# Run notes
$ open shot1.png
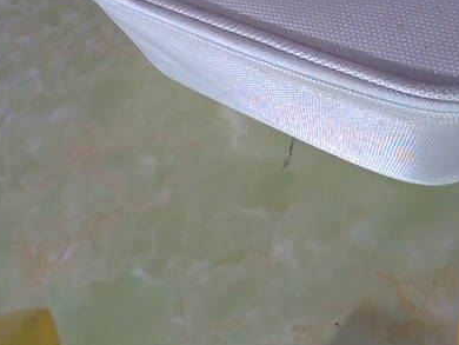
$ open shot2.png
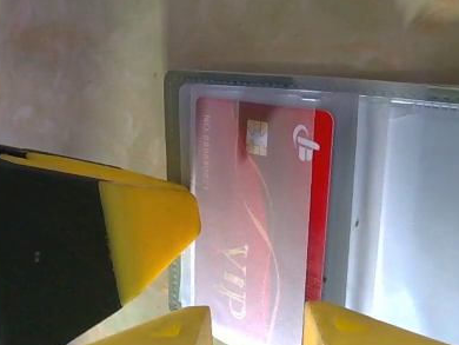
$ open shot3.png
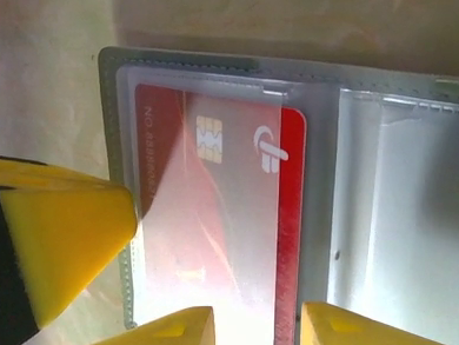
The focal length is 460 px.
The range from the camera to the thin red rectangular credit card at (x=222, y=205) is 0.118 metres.
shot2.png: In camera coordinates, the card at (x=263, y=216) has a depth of 0.150 metres.
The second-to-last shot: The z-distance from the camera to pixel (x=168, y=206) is 0.142 metres.
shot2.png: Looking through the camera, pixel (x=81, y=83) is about 0.233 metres away.
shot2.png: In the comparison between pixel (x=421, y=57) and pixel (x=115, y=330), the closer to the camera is pixel (x=421, y=57).
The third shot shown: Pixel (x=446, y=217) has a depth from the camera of 0.082 metres.
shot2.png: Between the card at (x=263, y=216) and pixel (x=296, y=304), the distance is 0.030 metres.
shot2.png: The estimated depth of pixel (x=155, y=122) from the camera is 0.199 metres.
